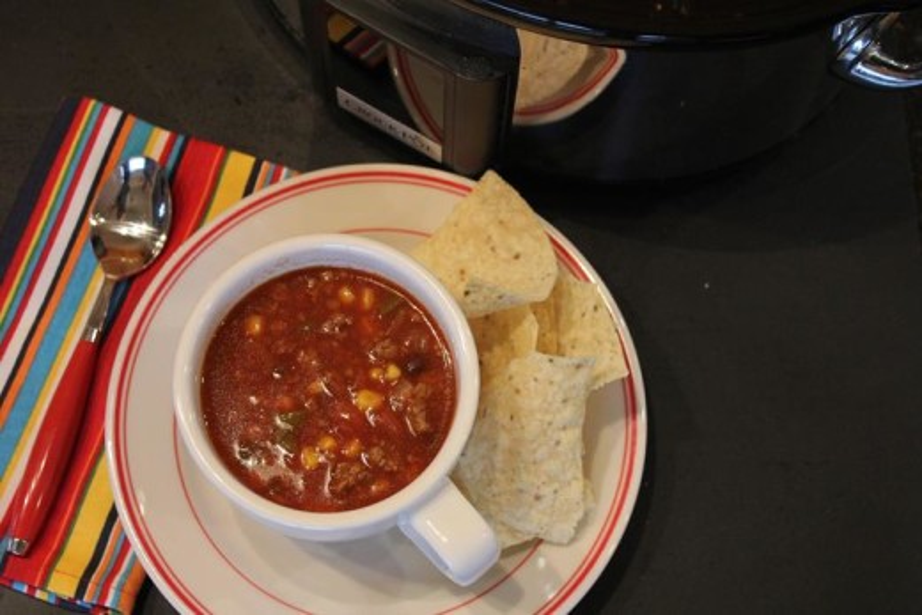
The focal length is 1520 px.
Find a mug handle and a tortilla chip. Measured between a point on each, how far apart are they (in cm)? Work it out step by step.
Mug handle: pixel (453, 534), depth ≈ 57.9 cm
Tortilla chip: pixel (531, 449), depth ≈ 63.4 cm
Offset across the image ≈ 4.2 cm
Depth offset = 63.4 - 57.9 = 5.5 cm
Total distance = sqrt(offset across the image^2 + depth offset^2) = sqrt(4.2^2 + 5.5^2) = 6.9 cm
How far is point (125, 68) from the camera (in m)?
0.794
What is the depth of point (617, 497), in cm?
65.5
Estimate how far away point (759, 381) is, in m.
0.738
